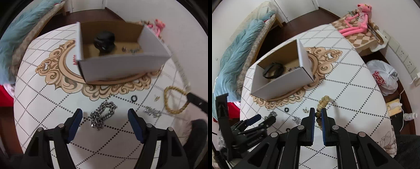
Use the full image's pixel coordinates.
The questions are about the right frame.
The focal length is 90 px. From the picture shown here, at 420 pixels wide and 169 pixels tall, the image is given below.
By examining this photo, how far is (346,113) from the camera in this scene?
17.0 cm

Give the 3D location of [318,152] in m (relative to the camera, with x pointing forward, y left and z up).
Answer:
(0.150, -0.005, -0.153)

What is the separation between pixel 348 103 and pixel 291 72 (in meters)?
0.139

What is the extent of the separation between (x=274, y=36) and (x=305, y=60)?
6.574 feet

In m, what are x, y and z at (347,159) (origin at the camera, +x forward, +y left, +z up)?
(0.040, -0.021, -0.051)

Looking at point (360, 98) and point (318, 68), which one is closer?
point (360, 98)

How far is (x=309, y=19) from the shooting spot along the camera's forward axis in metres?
1.440

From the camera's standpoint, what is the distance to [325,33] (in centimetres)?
30.7

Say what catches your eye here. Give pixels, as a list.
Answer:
- bead bracelet (323, 102)

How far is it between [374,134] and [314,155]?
14.3 centimetres

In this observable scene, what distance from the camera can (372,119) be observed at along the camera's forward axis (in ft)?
0.477

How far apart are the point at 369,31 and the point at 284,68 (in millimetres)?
732

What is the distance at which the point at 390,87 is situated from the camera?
16.13 inches

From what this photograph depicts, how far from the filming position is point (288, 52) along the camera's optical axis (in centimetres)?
26.0

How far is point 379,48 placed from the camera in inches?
18.58

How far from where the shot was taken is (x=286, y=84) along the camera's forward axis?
206 mm

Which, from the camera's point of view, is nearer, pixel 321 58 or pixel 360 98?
pixel 360 98

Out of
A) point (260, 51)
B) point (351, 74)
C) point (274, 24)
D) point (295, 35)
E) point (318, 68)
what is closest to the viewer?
point (351, 74)
